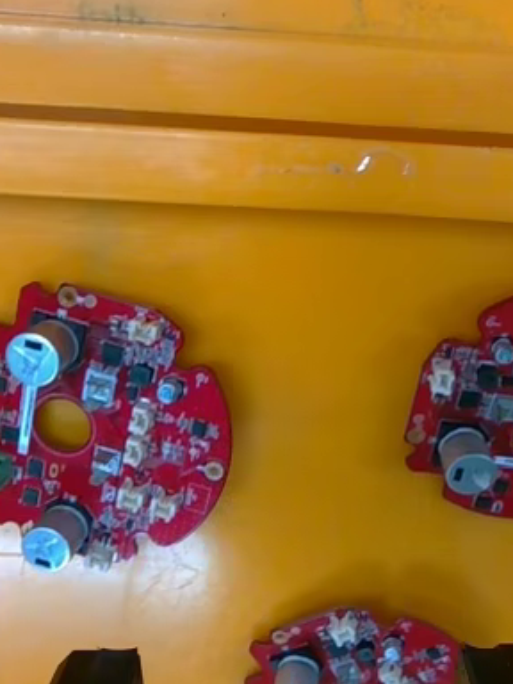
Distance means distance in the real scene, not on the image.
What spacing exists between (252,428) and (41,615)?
0.111m

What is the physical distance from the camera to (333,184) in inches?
5.63

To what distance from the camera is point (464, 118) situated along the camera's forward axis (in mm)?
138

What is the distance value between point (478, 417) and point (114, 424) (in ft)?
0.383

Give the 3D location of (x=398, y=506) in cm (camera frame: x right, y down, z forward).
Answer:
(5.0, 5.8, 24.5)

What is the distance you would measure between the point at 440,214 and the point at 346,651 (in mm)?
178

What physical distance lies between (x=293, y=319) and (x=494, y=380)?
0.215 ft

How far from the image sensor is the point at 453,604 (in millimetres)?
261

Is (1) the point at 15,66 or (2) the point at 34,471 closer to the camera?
(1) the point at 15,66

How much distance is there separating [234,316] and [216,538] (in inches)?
3.31

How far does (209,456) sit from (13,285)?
8.0 cm

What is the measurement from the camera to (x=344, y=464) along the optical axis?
23.9cm

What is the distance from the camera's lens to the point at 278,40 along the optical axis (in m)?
0.135

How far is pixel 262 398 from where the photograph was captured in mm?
230

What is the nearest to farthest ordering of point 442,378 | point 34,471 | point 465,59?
point 465,59, point 442,378, point 34,471

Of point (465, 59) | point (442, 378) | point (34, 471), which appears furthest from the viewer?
point (34, 471)

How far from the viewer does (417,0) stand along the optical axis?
189 millimetres

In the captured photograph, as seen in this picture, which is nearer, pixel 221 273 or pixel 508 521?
pixel 221 273

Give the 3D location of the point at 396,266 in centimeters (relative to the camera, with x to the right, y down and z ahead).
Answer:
(4.3, -2.3, 21.4)

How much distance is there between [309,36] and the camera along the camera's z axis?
0.633 ft

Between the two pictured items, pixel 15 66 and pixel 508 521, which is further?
pixel 508 521

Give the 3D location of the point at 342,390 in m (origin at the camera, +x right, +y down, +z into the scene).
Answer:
(0.028, 0.016, 0.229)

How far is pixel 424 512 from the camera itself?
0.246m
